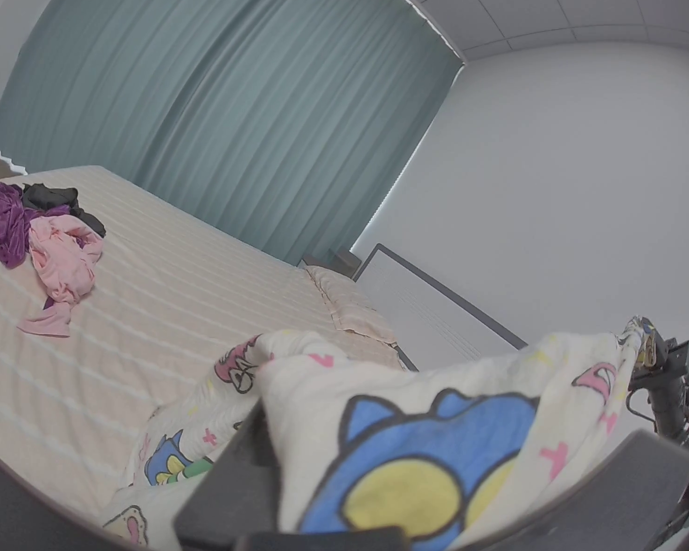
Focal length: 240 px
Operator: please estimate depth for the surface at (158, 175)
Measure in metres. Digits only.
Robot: 1.25
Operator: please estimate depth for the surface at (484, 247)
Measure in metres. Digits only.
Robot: 1.21
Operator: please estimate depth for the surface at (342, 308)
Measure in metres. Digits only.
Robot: 1.25
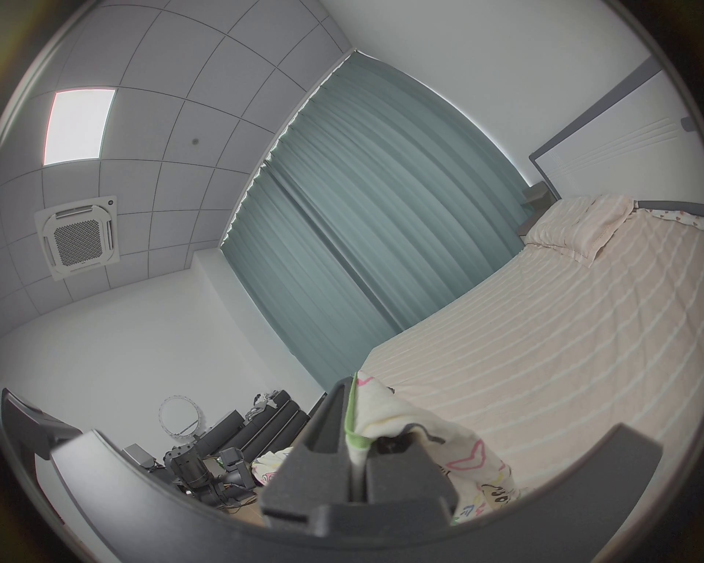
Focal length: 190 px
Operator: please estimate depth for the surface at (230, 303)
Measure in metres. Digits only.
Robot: 2.39
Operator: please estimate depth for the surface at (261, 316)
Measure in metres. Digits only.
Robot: 2.62
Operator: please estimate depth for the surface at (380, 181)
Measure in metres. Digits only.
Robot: 1.58
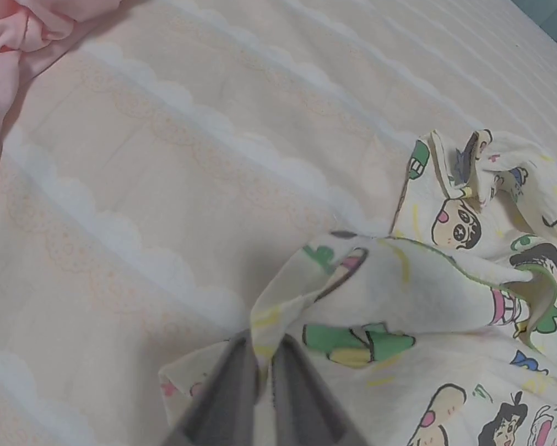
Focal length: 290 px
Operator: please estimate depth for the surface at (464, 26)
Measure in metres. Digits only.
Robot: 0.31
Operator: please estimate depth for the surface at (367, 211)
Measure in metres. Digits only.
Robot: 0.16
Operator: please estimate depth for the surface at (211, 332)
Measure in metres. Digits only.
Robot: 0.11
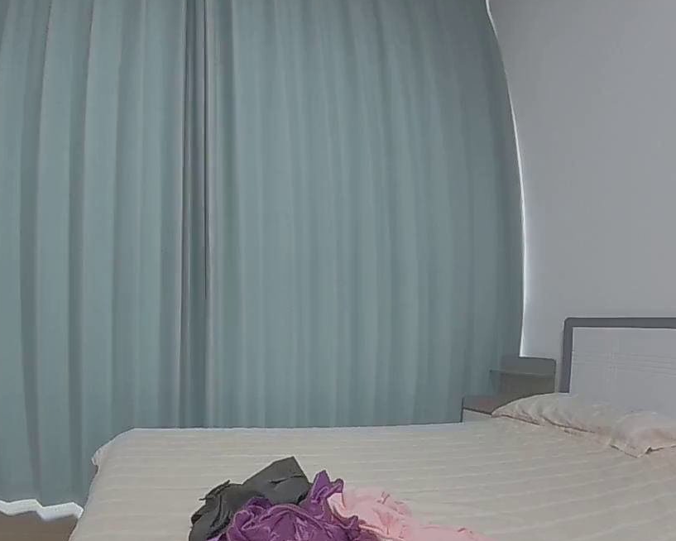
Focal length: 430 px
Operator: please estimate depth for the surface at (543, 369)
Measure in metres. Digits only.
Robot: 2.14
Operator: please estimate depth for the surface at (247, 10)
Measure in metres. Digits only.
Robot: 1.96
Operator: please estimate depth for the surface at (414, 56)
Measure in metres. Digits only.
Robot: 2.30
